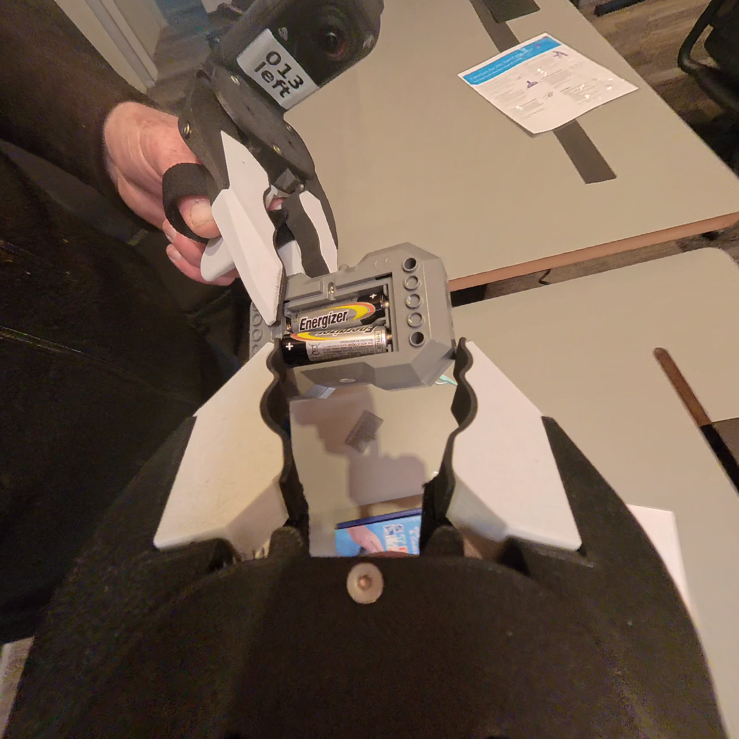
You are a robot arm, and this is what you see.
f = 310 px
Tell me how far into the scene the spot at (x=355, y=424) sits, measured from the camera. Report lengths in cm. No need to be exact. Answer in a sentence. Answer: It's 52 centimeters away.
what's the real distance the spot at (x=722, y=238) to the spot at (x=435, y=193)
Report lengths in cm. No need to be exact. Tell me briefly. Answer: Around 155 centimeters, point to point.
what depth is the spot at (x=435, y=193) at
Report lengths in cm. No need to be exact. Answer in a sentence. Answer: The spot at (x=435, y=193) sits about 57 centimeters away.
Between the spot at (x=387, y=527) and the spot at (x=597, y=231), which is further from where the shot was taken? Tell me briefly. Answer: Probably the spot at (x=597, y=231).
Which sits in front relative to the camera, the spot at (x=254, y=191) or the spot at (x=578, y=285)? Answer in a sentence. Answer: The spot at (x=254, y=191) is nearer.
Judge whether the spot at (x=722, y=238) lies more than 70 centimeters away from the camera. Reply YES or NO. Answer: YES.
